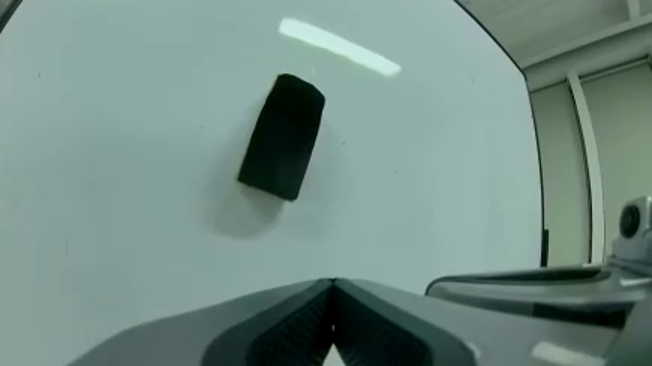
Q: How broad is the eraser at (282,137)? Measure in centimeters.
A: About 5.6 centimeters, judging by the image.
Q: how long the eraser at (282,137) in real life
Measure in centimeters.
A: Around 10.9 centimeters, longest side.
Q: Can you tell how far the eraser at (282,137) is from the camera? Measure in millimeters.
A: Looks like 198 millimeters.
